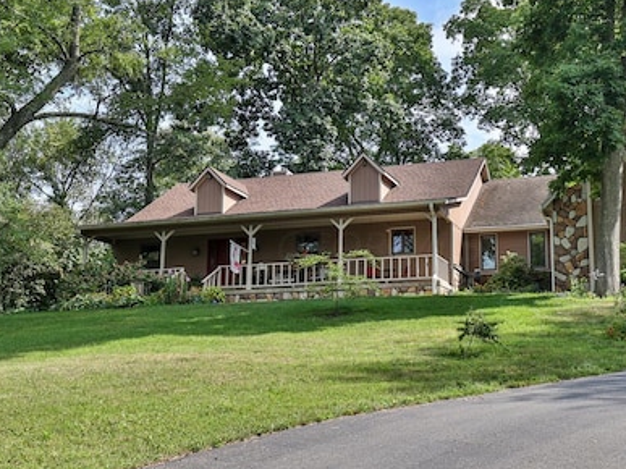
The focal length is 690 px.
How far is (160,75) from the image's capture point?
114 feet

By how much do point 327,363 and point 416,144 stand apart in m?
26.8

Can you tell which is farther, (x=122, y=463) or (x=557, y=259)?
(x=557, y=259)

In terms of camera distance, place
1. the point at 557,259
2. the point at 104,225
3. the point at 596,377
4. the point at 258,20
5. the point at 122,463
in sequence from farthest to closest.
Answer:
the point at 258,20, the point at 104,225, the point at 557,259, the point at 596,377, the point at 122,463

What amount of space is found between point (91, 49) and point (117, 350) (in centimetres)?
1401

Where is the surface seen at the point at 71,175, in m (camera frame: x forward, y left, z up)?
(39.16, 13.07, 3.21)

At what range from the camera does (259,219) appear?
2173cm

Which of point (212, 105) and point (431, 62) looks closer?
point (212, 105)

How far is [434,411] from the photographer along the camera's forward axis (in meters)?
6.01

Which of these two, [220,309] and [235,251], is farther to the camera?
[235,251]

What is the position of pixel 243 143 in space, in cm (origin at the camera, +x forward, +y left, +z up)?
(3474, 339, 453)

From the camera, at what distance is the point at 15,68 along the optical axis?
68.6 feet

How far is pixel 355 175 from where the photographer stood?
2257 cm

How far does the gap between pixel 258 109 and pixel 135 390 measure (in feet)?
93.7

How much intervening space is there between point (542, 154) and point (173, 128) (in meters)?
16.5

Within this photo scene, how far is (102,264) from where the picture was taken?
22.2 metres

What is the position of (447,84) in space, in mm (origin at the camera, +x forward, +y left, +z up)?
(34327, -6783, 7540)

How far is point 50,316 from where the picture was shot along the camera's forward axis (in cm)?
1770

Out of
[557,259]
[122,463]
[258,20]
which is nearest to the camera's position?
[122,463]

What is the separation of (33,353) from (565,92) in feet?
36.2

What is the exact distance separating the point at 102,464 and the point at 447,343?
616 centimetres

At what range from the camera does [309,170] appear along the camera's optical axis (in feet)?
104

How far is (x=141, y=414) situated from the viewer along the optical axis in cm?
630
